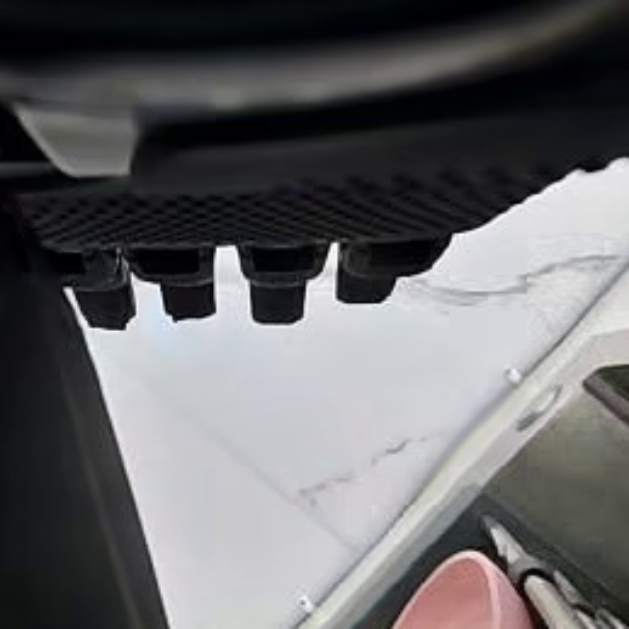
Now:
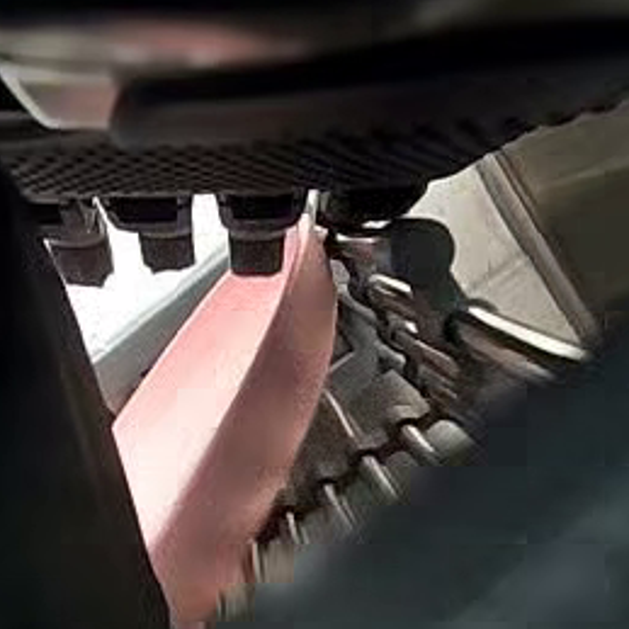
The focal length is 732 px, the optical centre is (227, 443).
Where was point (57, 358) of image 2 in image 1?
on the gripper
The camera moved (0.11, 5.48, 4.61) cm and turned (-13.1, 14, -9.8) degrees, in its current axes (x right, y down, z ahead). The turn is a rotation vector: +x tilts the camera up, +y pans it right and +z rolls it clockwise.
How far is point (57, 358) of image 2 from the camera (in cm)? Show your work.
Same point in image 1: it moves with the camera, so can't triangulate
Depth ~ 5.9 cm
